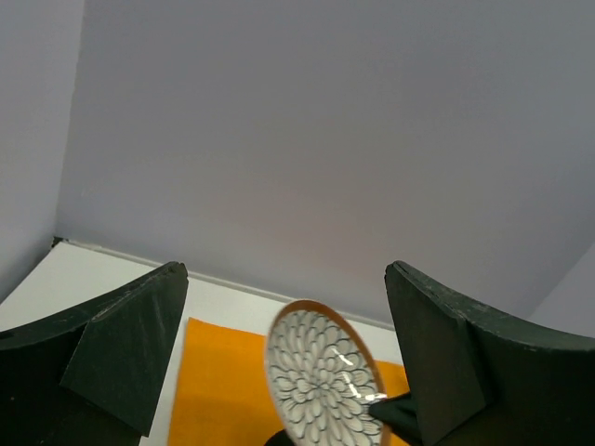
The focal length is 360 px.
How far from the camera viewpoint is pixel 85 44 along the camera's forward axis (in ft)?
1.925

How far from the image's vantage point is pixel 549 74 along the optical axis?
681 millimetres

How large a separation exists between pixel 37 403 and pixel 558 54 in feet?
2.859

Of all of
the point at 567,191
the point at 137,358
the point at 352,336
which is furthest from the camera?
the point at 567,191

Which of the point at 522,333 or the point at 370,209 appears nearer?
the point at 522,333

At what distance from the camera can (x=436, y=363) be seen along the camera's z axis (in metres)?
0.098

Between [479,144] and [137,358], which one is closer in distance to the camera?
[137,358]

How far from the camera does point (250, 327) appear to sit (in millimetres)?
722

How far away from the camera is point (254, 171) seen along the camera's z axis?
71.9 centimetres

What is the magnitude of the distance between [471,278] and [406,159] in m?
0.382

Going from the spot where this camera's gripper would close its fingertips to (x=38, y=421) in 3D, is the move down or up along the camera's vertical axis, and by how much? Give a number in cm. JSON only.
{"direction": "down", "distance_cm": 2.1}

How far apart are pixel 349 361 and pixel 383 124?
0.444 m

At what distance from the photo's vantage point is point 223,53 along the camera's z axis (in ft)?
2.010

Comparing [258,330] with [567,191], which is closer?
[258,330]

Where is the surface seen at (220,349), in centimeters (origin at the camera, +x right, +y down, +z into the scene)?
(-14.0, 21.4, 63.8)

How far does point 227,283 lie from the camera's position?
814 millimetres

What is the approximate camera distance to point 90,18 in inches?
22.47

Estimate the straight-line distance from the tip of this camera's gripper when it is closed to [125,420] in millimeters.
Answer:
75

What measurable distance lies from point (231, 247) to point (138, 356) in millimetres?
697

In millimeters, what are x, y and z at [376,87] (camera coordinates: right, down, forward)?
(141, -257, 663)

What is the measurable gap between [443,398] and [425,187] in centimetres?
72.8

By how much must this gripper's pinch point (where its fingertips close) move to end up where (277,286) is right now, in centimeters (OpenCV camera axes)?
(-4.7, 12.1, 71.0)

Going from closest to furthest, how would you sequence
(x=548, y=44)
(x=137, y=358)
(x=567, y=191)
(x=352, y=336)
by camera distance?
(x=137, y=358)
(x=352, y=336)
(x=548, y=44)
(x=567, y=191)

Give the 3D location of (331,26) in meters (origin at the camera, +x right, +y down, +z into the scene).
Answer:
(0.053, -0.339, 0.606)

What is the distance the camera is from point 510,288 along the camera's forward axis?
0.940m

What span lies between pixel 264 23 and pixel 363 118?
23.9 centimetres

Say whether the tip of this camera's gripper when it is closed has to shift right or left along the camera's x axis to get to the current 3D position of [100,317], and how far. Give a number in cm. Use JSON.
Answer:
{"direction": "left", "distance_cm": 4.3}
